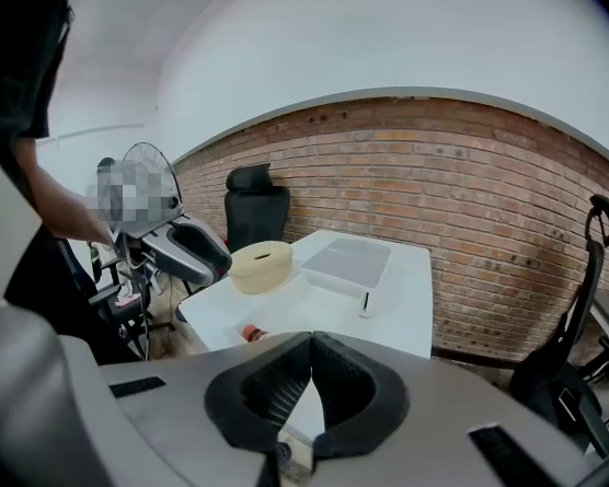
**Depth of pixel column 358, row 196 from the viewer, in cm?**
around 83.9 cm

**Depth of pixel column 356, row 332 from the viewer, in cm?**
around 32.5 cm

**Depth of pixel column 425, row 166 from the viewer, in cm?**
around 61.7 cm

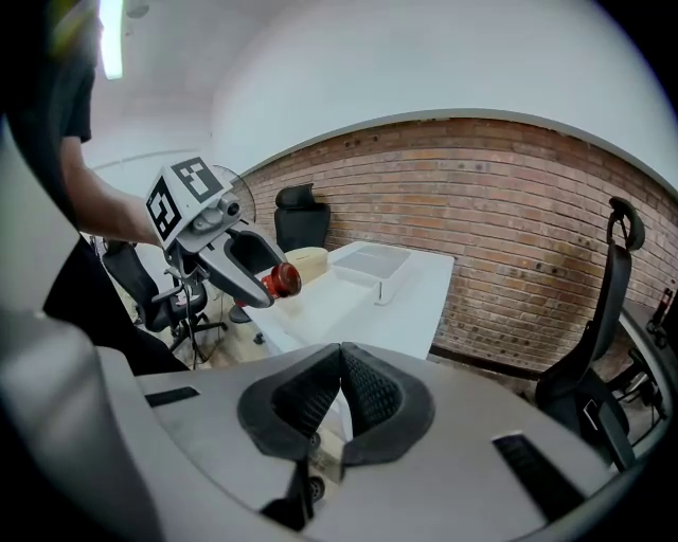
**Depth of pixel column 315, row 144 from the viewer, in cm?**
around 102.3 cm

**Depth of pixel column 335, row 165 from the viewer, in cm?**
around 100.2 cm

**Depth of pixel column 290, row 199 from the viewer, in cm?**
around 109.7 cm

